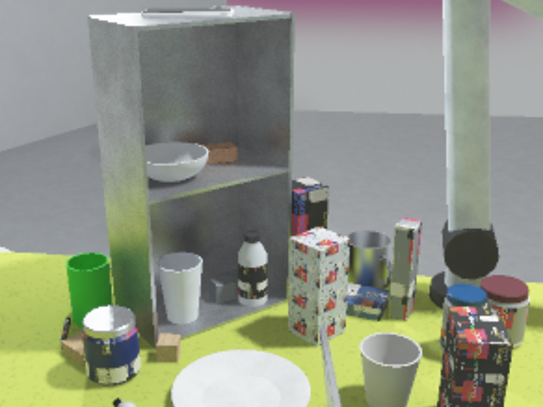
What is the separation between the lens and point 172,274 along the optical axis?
1.17m

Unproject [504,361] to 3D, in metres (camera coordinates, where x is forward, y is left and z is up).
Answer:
(0.882, -0.299, -0.204)

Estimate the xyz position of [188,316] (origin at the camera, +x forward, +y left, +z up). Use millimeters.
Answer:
(1219, 149, -205)

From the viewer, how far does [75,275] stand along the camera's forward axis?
1.19 meters

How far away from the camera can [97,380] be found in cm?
105.3

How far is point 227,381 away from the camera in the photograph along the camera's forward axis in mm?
1067

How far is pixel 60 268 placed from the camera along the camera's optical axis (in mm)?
1440

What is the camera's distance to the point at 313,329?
1163mm

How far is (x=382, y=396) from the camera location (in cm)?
99.4

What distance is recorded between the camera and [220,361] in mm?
1100

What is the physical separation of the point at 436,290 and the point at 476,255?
11.0cm

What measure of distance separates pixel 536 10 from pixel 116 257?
0.81 metres

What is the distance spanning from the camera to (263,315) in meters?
1.27

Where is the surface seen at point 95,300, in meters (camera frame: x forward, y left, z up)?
(1.205, 0.314, -0.173)
